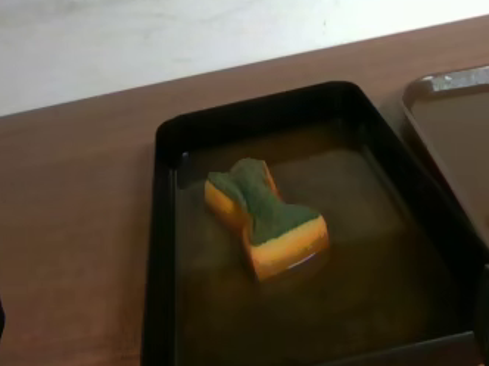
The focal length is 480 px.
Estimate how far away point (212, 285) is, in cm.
31.7
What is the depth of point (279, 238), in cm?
31.1
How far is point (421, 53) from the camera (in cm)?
54.8
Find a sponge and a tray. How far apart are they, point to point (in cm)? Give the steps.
Sponge: at (279, 228), depth ~ 31.8 cm
Tray: at (354, 322), depth ~ 27.4 cm
Difference in the image plane ~ 6.0 cm
Depth difference = 31.8 - 27.4 = 4.4 cm
Distance = sqrt(difference in the image plane**2 + depth difference**2) = sqrt(6.0**2 + 4.4**2) = 7.4 cm
